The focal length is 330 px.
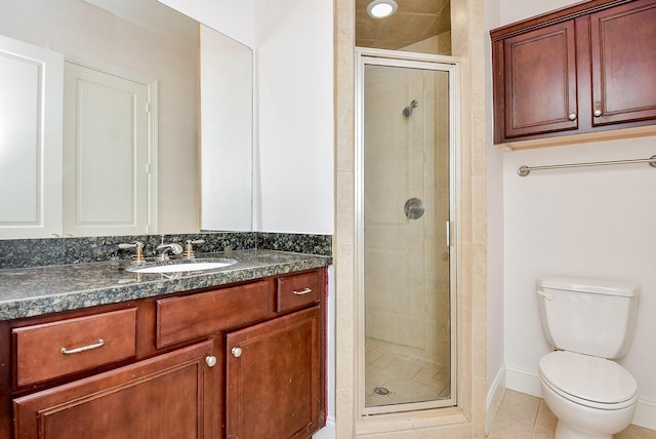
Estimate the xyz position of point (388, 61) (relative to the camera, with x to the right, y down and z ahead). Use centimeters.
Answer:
(32, -83, 170)

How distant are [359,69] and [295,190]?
69cm

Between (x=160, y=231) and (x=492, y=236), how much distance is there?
1758 mm

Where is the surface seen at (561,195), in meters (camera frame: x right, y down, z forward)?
(1.41, -0.15, 1.98)

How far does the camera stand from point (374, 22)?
202 centimetres

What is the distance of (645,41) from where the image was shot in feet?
4.99

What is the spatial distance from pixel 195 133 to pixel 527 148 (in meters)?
1.99

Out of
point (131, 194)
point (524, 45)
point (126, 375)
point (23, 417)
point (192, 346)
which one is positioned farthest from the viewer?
point (524, 45)

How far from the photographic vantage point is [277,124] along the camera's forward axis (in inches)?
72.3

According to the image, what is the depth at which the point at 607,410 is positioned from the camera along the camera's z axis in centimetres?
129

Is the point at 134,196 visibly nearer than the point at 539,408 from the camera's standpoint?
Yes

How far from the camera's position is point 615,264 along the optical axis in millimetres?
1821

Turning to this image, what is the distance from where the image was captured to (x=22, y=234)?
118 cm

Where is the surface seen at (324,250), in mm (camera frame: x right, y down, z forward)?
(-18, 153, 1594)

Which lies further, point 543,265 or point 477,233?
point 543,265

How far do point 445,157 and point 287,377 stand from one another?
136 centimetres

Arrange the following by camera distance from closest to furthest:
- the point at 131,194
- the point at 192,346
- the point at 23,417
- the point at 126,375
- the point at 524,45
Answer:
the point at 23,417 < the point at 126,375 < the point at 192,346 < the point at 131,194 < the point at 524,45

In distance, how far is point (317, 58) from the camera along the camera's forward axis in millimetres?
1650

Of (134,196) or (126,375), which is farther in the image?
(134,196)

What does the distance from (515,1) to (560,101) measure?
819mm

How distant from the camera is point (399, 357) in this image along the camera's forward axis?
188 cm

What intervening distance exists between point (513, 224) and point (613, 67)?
0.96m

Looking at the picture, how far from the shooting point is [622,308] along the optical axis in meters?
1.66
